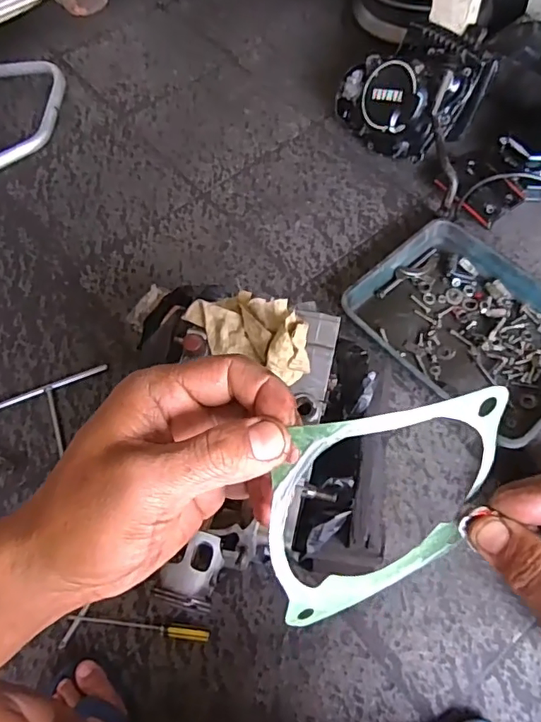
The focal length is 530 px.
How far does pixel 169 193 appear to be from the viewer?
41.25 inches

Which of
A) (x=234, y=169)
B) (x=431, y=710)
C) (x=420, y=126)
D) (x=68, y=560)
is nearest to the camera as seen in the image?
(x=68, y=560)

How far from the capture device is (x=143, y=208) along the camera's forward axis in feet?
3.396

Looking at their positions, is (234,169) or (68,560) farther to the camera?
(234,169)

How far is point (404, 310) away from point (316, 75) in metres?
0.621

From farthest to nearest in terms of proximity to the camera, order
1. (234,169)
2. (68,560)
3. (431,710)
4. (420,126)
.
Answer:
(234,169)
(420,126)
(431,710)
(68,560)

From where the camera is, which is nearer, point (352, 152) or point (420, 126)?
point (420, 126)

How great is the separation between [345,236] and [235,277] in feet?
0.710

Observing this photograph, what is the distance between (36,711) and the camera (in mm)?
377

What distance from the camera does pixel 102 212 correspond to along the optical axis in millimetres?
1033

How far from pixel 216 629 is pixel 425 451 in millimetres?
383

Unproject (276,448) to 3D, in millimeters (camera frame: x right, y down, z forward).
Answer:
(2, 35, 214)

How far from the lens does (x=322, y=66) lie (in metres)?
1.178

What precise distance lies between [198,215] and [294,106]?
1.121 feet

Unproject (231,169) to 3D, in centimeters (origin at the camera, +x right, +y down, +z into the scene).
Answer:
(-7.8, -38.3, 106.7)

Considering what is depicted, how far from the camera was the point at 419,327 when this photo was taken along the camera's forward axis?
2.867 feet

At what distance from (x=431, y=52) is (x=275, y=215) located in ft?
1.301

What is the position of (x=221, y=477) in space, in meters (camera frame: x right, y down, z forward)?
(-0.019, 0.045, 0.204)

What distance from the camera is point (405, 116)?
0.940m

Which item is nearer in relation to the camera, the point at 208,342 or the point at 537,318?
the point at 208,342

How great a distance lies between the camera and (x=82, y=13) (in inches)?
52.03

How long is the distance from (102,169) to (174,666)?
0.900 m

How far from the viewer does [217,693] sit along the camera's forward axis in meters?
0.654
